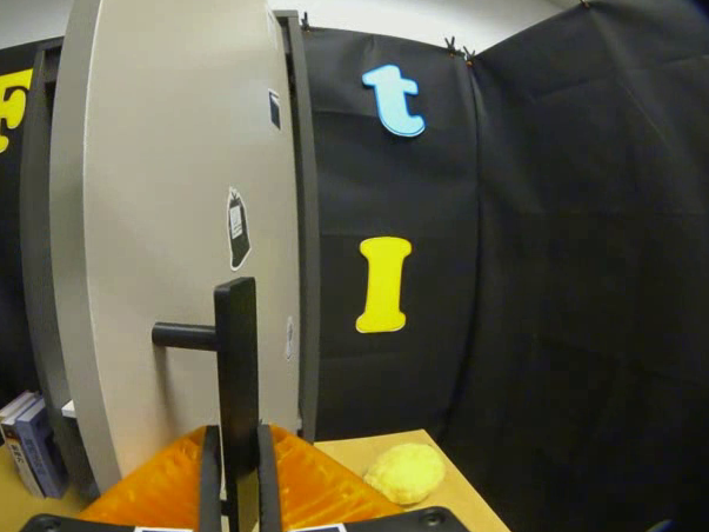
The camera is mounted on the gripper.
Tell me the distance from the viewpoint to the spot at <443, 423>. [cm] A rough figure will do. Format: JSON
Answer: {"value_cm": 131}
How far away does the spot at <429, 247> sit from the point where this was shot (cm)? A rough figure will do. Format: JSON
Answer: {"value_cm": 117}
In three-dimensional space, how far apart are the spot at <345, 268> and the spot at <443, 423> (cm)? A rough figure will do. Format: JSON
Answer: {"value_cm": 80}
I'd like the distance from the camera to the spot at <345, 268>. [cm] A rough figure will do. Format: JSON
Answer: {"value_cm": 108}
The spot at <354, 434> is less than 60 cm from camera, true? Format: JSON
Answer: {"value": false}
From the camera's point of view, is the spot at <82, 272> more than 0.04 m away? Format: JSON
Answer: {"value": true}
